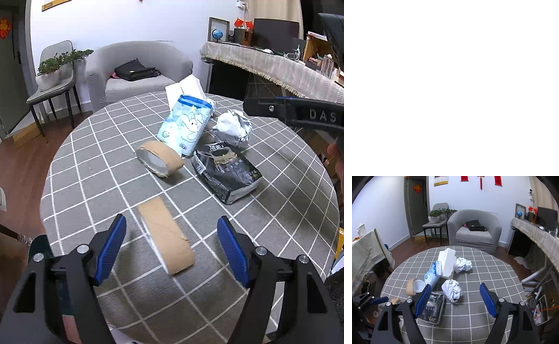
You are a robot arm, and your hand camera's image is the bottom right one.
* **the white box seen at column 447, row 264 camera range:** 19.7 centimetres
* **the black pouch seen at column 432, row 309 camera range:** 14.2 centimetres
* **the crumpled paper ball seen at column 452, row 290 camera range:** 15.6 centimetres
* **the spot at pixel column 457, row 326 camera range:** 13.1 centimetres
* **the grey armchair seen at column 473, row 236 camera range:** 95.8 centimetres
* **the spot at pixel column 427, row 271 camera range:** 26.3 centimetres
